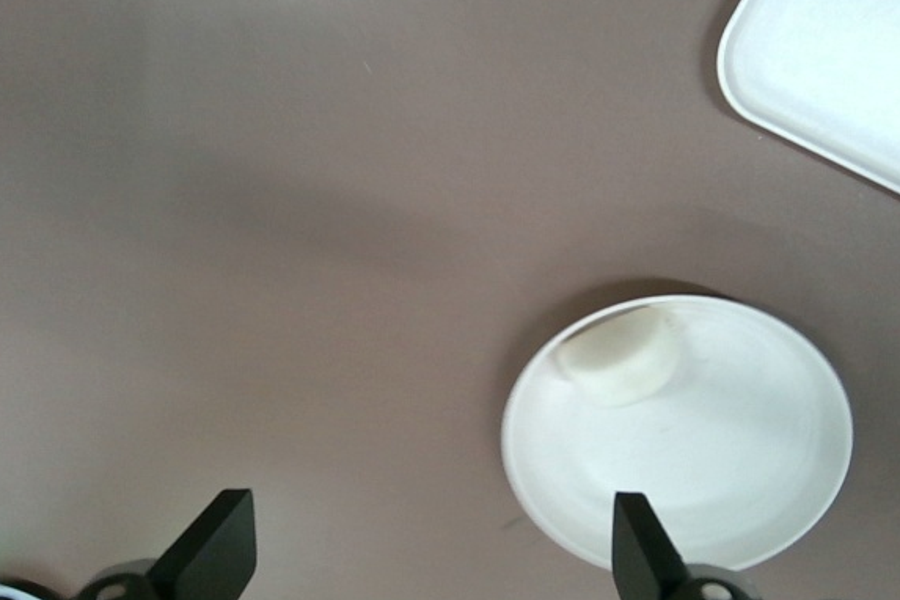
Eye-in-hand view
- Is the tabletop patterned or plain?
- The tabletop is a plain brownish-grey with no printed pattern.
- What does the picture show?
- A gripper's two black fingers are over a brownish-grey surface with a round white plate holding a pale off-white object, and part of a white tray is in the upper right corner.
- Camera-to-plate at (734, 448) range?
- 15.0 inches or so.
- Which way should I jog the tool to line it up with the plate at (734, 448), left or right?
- Going by the photo, right.
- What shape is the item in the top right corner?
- Rectangular with rounded corners
